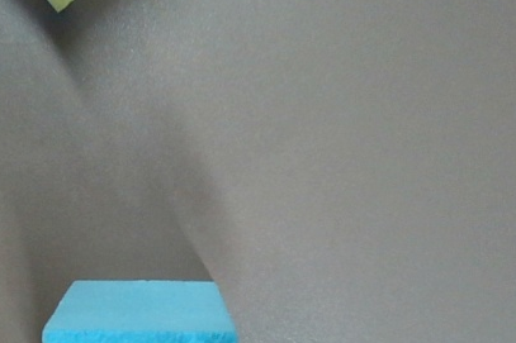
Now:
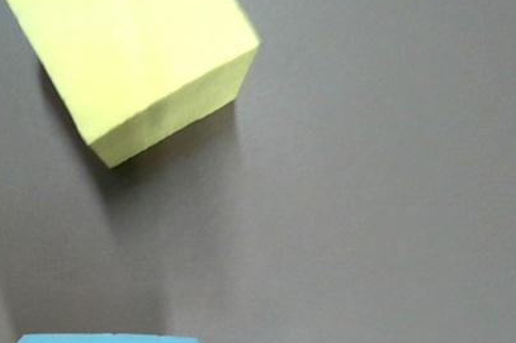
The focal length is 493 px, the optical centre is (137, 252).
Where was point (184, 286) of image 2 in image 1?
[165, 127]
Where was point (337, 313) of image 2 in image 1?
[334, 122]
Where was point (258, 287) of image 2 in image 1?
[244, 112]
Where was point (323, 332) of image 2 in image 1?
[323, 146]
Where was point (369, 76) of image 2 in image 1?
out of view
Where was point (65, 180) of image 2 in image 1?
[12, 36]
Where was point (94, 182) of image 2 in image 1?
[44, 32]
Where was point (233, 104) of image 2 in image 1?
out of view
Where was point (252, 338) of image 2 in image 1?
[248, 168]
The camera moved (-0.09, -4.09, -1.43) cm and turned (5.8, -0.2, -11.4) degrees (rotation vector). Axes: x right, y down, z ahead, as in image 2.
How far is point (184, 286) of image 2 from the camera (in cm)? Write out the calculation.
Match in image 1: (165, 127)
Lens distortion: small
Corrected for the turn = (165, 127) rotated by (-5.8, 0.2, 11.4) degrees = (185, 187)
Disparity in y = 187 − 286 = -99 px
Pixels from centre = 187 − 252 = -65 px
Depth = (focal length × move down − pixels from centre × move ahead) ÷ disparity = (493 × (-4.09) − (-65) × (-1.43)) ÷ (-99) = (-2016.37 − 92.95) ÷ (-99) = -2109.32 ÷ (-99) = 21.3 cm
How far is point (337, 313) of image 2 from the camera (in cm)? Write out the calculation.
Match in image 1: (334, 122)
Lens distortion: small
Corrected for the turn = (334, 122) rotated by (-5.8, 0.2, 11.4) degrees = (349, 214)
Disparity in y = 214 − 313 = -99 px
Pixels from centre = 214 − 252 = -38 px
Depth = (focal length × move down − pixels from centre × move ahead) ÷ disparity = (493 × (-4.09) − (-38) × (-1.43)) ÷ (-99) = (-2016.37 − 54.34) ÷ (-99) = -2070.71 ÷ (-99) = 20.9 cm
